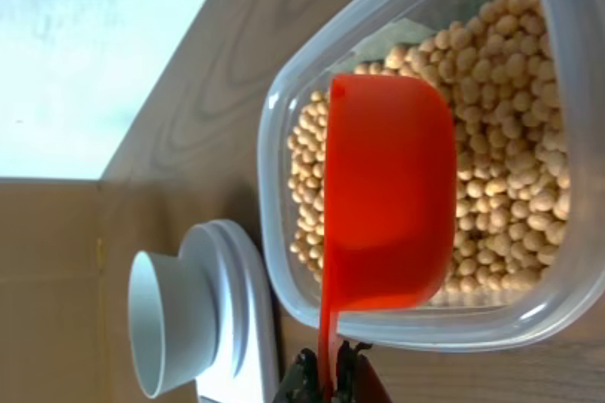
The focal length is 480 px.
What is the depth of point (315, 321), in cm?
20.3
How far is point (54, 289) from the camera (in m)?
1.07
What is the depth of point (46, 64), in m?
0.60
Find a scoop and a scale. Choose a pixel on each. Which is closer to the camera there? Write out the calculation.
Scoop: at (391, 152), depth ≈ 10.6 cm
Scale: at (237, 385), depth ≈ 39.4 cm
Comparison: 10.6 < 39.4
Answer: scoop
